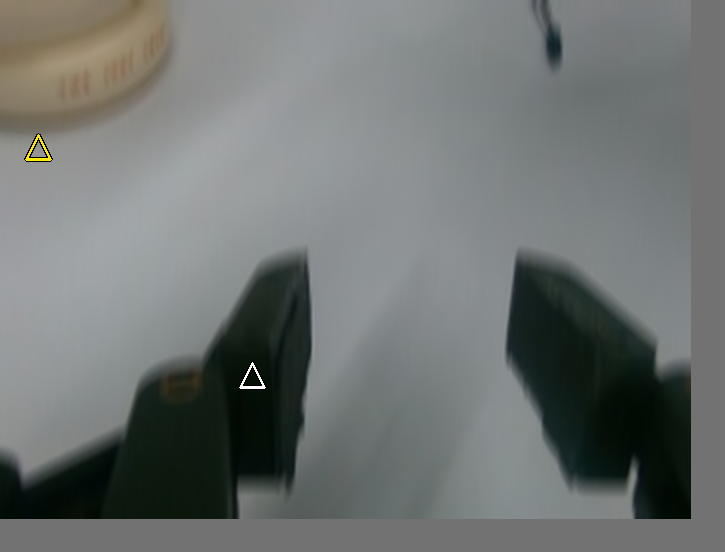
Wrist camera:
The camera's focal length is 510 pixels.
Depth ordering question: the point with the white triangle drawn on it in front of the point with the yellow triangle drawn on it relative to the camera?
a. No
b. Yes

b

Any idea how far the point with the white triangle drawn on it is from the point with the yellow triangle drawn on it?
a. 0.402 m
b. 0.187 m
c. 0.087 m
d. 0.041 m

b

